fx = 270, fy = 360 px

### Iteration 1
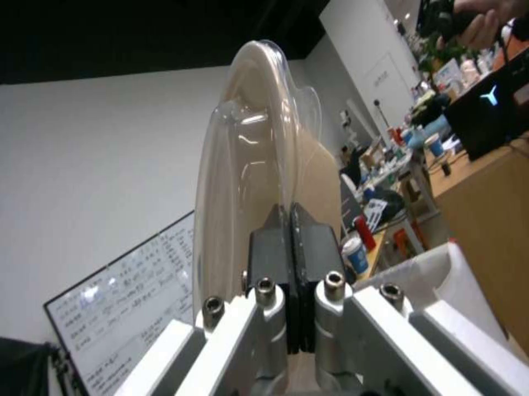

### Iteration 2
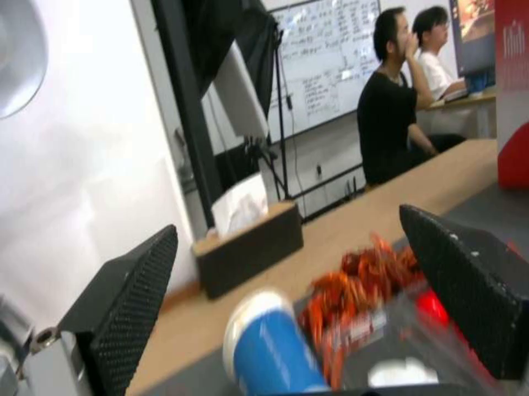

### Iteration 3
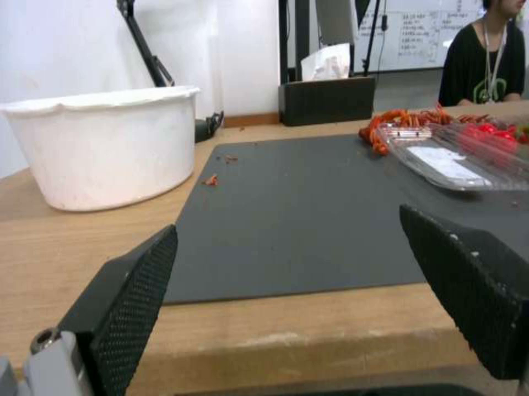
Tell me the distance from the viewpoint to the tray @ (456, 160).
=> 0.30 m
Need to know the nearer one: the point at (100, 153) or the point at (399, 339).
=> the point at (399, 339)
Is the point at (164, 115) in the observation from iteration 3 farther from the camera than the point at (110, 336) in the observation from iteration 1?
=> no
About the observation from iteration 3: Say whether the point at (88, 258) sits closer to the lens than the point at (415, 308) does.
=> no
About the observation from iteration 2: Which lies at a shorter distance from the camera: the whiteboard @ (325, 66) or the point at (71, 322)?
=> the point at (71, 322)
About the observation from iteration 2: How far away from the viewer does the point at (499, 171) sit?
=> 0.52 m
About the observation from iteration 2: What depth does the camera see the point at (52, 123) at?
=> 0.50 m
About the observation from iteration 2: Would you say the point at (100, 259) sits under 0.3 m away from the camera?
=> no
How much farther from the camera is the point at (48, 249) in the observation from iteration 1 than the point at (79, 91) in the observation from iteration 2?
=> 1.61 m
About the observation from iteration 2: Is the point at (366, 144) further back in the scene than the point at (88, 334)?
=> yes
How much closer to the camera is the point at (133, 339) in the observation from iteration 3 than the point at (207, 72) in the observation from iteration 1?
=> 4.24 m
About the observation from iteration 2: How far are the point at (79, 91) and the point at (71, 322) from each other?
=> 0.56 m
